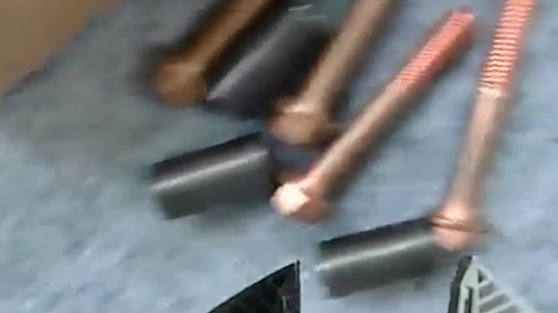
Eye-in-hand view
In reality, the loose sleeve is 18 millimeters wide.
The maximum extent of the loose sleeve is roughly 36 millimeters.
